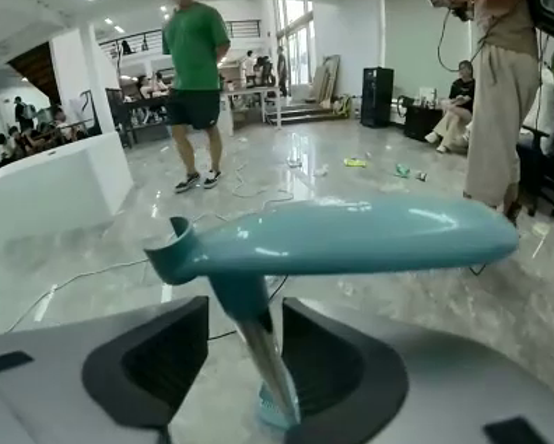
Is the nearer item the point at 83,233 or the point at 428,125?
the point at 83,233

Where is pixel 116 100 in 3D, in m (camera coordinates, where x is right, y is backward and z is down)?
(-3.322, -3.186, -2.515)

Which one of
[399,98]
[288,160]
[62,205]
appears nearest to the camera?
[62,205]

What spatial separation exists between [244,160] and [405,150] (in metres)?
2.053

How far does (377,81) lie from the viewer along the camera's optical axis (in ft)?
10.295

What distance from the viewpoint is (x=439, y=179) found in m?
1.747

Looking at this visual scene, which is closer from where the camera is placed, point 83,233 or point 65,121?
point 83,233

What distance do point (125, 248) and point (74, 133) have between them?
3633 mm

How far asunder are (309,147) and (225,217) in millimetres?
1752

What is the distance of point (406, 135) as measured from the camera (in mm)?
3108

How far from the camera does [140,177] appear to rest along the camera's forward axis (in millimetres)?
2052

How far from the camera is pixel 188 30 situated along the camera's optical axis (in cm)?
115.5

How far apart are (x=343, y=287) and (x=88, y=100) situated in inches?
214.44

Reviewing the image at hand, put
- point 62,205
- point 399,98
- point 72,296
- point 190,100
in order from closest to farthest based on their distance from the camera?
point 72,296 → point 62,205 → point 190,100 → point 399,98

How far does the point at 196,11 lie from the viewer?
3.619ft

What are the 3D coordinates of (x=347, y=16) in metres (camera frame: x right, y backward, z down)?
(1.794, -3.405, -4.475)

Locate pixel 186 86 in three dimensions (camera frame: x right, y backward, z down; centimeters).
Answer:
(-72.9, -142.5, -112.6)

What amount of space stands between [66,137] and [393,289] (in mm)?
4942

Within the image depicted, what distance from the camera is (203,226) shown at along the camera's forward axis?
132.8 cm

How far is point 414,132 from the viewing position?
2.944 metres

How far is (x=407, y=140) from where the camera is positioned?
289.1 cm

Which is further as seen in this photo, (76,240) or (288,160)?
(288,160)

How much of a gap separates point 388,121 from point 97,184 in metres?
4.596
